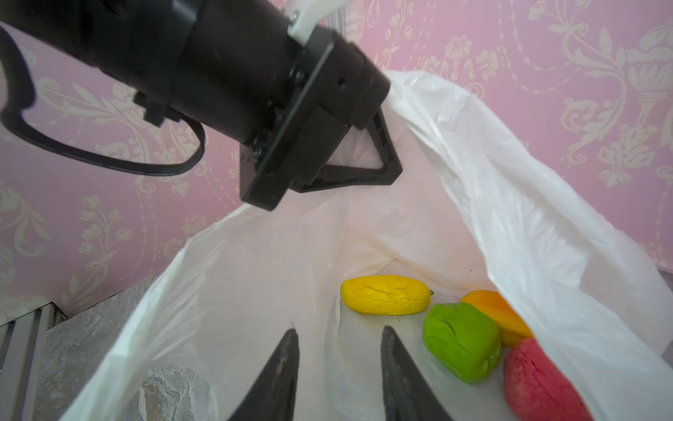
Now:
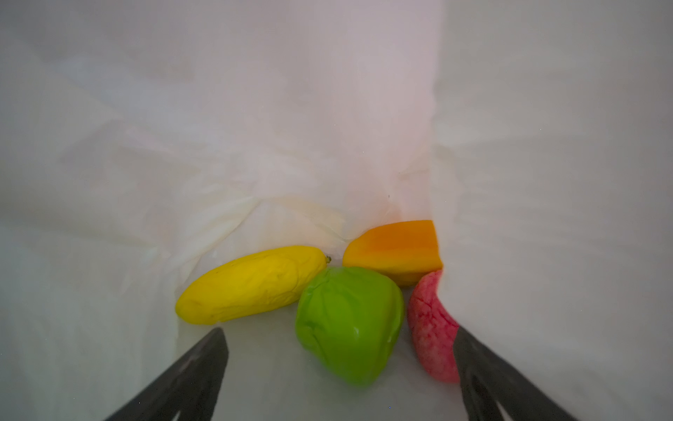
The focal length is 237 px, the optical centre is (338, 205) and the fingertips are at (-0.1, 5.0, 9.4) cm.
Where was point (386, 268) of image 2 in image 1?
[496, 320]
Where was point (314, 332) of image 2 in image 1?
[438, 335]
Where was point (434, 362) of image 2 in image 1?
[518, 395]
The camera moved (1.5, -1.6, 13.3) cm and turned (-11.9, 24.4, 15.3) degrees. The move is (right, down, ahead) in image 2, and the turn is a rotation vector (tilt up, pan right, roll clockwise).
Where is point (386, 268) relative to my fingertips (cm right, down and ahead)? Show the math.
Same point in image 1: (496, 320)
Lens distortion: small, but non-square pixels can throw off triangulation
Depth ≈ 20.1 cm
Right of the camera ≈ 4.1 cm
Down from the camera ≈ 5.0 cm
Offset = (right, down, depth) - fingertips = (4.1, 5.0, 20.1) - (-0.1, 5.0, 9.4) = (4.2, 0.0, 10.7) cm
Is that point where the fingertips would close? no
